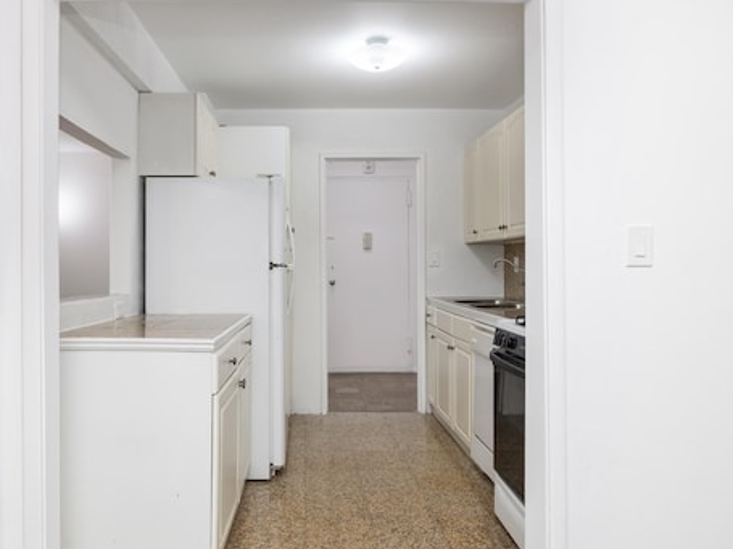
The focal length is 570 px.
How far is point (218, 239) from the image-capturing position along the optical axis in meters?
2.79

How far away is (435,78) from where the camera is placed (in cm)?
371

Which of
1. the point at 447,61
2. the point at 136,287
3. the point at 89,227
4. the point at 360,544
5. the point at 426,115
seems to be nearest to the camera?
the point at 360,544

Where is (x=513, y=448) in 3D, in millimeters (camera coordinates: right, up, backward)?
(582, -697, -2330)

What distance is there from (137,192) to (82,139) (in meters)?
0.50

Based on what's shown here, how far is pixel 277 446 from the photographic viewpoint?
2956mm

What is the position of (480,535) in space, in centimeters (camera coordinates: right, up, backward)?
(46, -107, -236)

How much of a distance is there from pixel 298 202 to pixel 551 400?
3.07 meters

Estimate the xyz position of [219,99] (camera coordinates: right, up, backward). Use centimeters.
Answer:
(-104, 124, -400)

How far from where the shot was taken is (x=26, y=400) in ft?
4.71

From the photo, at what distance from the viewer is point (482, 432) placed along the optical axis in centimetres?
292

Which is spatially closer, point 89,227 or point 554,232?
point 554,232

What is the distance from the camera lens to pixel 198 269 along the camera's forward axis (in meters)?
2.79

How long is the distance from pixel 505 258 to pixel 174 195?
2.63 meters

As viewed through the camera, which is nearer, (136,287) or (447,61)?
(136,287)

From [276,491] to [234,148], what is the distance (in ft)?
6.74

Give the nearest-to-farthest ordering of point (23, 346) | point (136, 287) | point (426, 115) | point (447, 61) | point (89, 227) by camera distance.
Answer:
point (23, 346) < point (136, 287) < point (447, 61) < point (426, 115) < point (89, 227)

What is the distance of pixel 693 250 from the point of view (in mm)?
1592

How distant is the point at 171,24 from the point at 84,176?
136 inches

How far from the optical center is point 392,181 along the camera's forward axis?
6.24 meters

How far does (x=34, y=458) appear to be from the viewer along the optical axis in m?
1.45

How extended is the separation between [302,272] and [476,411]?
5.97 feet

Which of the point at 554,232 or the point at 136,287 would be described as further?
the point at 136,287
